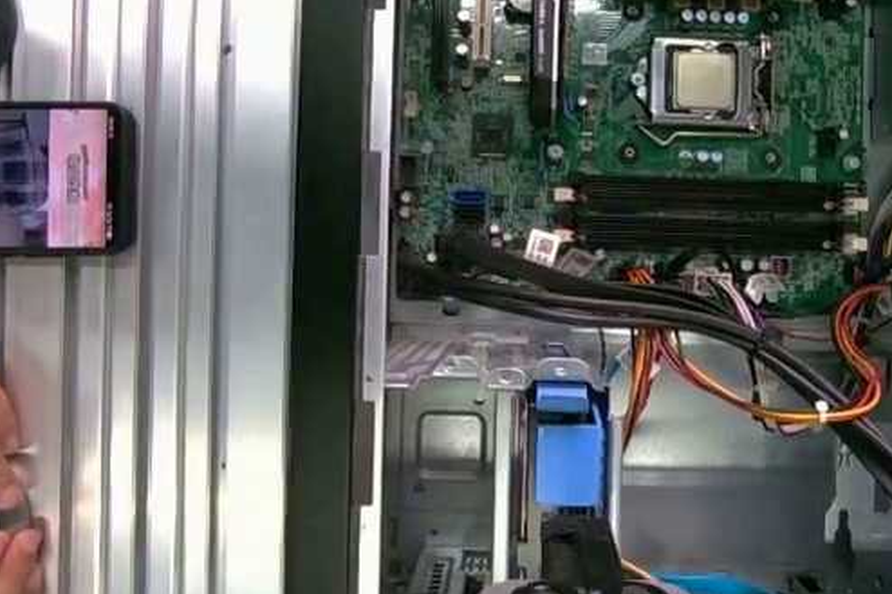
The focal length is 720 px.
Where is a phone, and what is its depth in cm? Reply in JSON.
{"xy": [47, 168], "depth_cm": 36.5}
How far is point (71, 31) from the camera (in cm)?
38.1
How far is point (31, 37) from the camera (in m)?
0.380
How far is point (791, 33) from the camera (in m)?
0.376
